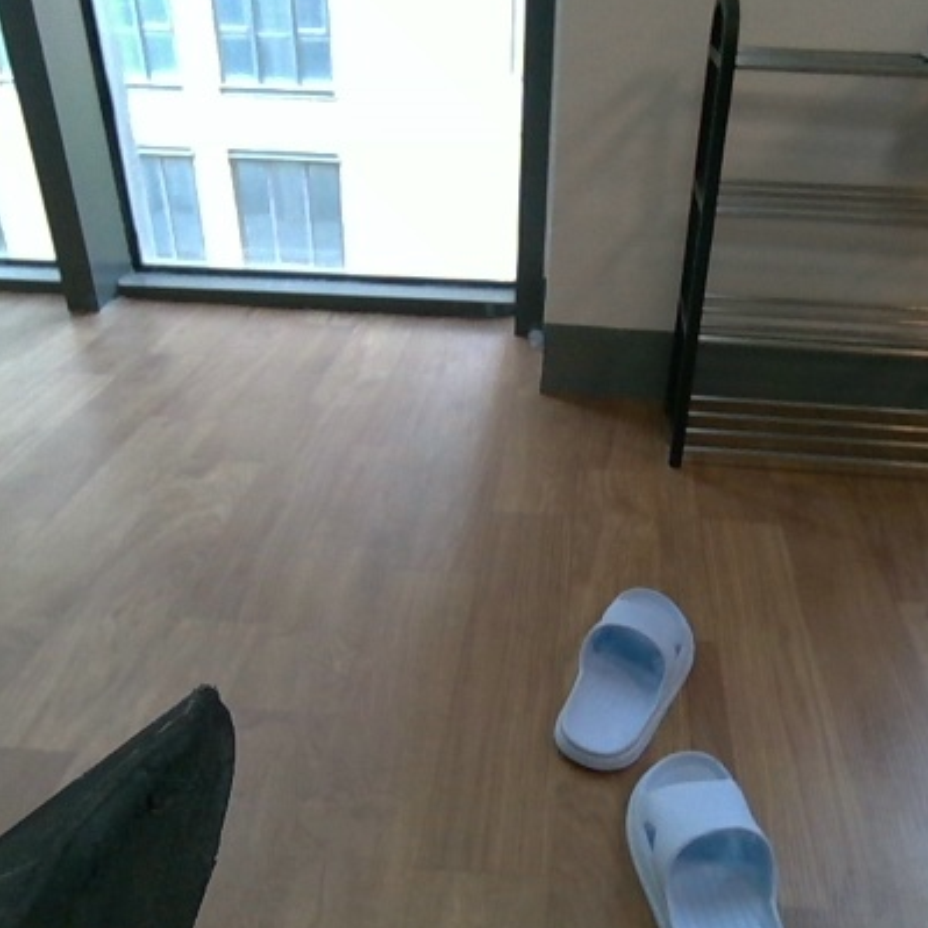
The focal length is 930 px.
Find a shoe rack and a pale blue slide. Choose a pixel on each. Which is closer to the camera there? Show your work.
Shoe rack: at (708, 436), depth ≈ 131.2 cm
Pale blue slide: at (701, 854), depth ≈ 67.8 cm
Comparison: 67.8 < 131.2
Closer to the camera: pale blue slide
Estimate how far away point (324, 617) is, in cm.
94.2
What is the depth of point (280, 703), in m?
0.836
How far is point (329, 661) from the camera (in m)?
0.883
